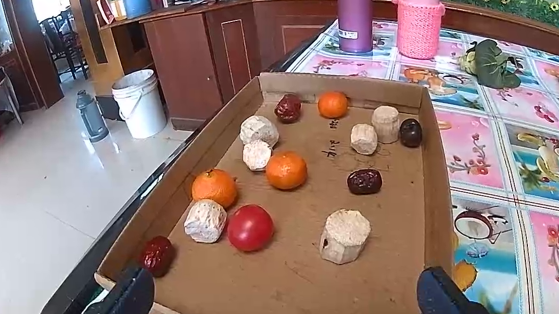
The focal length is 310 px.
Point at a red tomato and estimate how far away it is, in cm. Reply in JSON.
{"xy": [251, 228], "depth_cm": 20.6}
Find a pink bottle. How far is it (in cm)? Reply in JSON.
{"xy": [421, 6], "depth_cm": 42.2}
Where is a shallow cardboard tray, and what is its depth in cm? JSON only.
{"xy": [438, 190], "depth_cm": 21.3}
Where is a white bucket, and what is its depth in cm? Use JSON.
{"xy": [140, 103], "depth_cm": 171.9}
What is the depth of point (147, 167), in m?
1.61
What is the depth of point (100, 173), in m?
1.63
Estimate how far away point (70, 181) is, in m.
1.61
